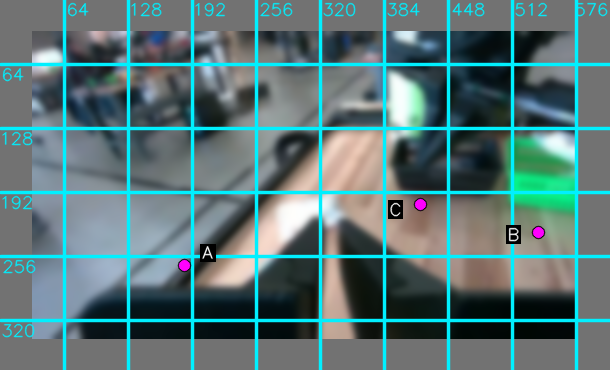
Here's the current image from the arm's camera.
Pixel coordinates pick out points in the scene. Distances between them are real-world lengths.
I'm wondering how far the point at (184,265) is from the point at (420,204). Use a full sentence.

A string stretched from the point at (420,204) to the point at (184,265) would measure 353 mm.

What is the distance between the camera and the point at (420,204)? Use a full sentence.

The point at (420,204) appears at a camera distance of 422 mm.

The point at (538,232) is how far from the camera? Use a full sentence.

The camera is separated from the point at (538,232) by 339 mm.

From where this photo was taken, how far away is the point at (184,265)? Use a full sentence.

The distance from the camera to the point at (184,265) is 374 mm.

